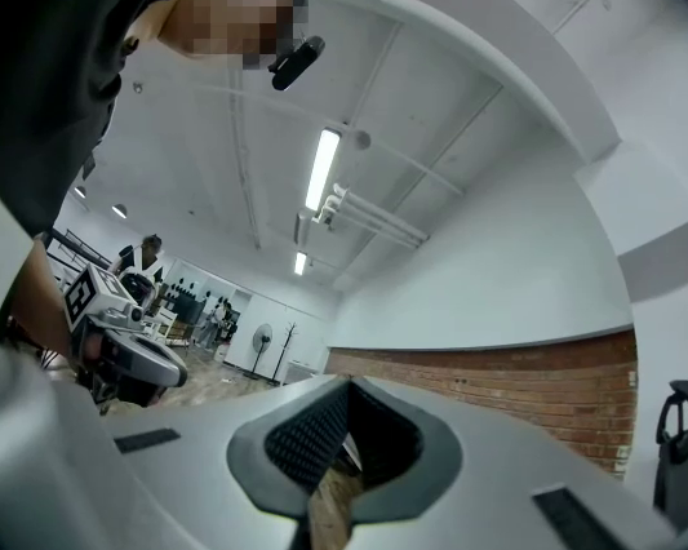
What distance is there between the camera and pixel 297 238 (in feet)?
10.213

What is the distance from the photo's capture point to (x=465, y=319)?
4.059 ft

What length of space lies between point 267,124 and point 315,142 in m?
0.682

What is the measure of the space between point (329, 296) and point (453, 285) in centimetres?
425.1

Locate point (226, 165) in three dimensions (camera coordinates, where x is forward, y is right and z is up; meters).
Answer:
(2.798, -1.995, 1.860)

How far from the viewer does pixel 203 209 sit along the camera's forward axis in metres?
4.225

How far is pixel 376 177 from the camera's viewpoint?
2267 mm

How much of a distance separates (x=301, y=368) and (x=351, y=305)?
6.514 ft

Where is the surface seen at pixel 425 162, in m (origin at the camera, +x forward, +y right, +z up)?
(1.909, 0.898, 1.267)

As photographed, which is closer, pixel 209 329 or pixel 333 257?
pixel 333 257

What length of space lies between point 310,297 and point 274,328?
4.210ft

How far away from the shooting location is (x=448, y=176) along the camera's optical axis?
5.725 feet

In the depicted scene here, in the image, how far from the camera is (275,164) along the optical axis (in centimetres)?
263.8

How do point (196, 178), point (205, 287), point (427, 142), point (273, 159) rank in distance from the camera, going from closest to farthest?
point (427, 142) → point (273, 159) → point (196, 178) → point (205, 287)

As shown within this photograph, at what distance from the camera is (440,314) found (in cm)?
151.6

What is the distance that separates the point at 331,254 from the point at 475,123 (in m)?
3.331

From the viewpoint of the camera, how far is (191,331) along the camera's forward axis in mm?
4255

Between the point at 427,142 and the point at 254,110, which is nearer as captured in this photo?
the point at 427,142

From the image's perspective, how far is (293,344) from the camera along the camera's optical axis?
4778 mm

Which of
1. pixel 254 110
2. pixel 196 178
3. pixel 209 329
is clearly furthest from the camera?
pixel 209 329

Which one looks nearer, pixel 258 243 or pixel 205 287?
pixel 258 243

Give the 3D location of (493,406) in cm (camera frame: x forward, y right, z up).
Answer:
(84.1, 88.9, -77.6)

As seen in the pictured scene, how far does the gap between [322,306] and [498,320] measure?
467.4 cm
